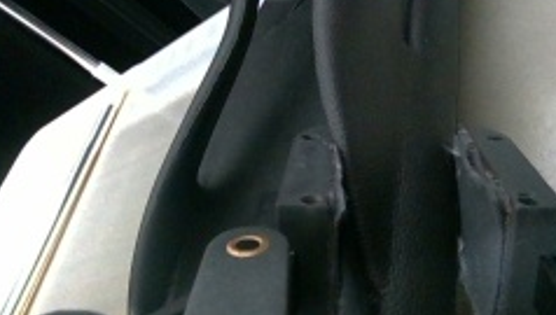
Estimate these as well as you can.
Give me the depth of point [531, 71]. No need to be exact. ~13cm.
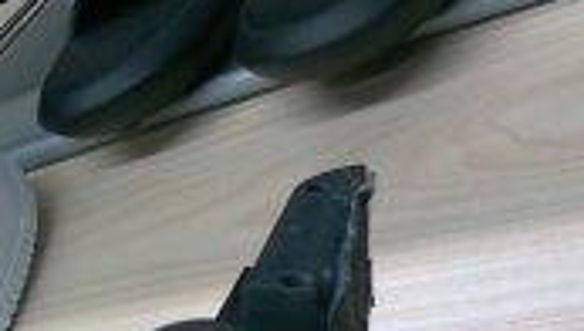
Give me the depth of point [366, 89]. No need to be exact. ~26cm.
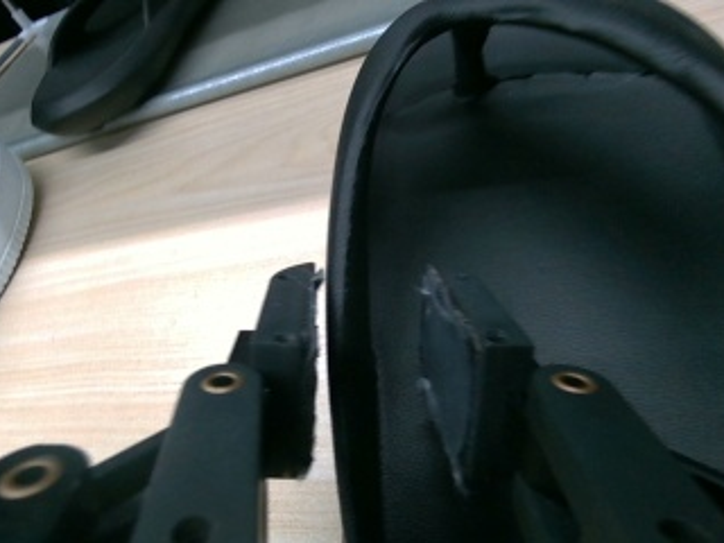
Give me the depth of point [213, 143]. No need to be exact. ~25cm.
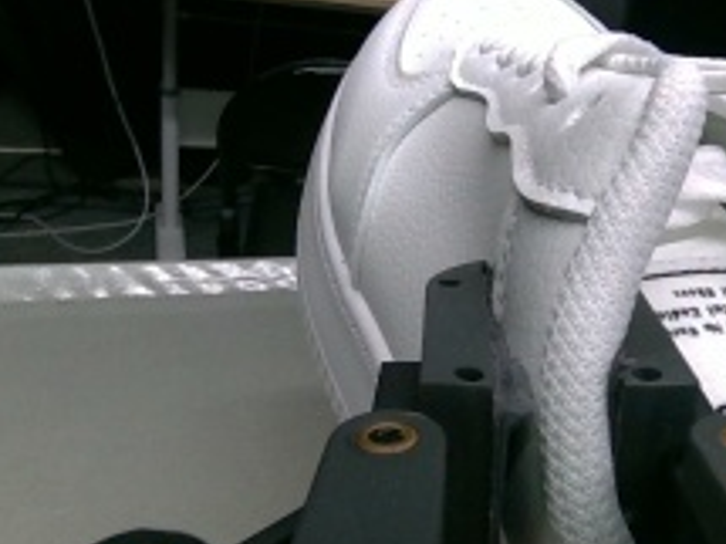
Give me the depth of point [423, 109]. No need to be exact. ~17cm.
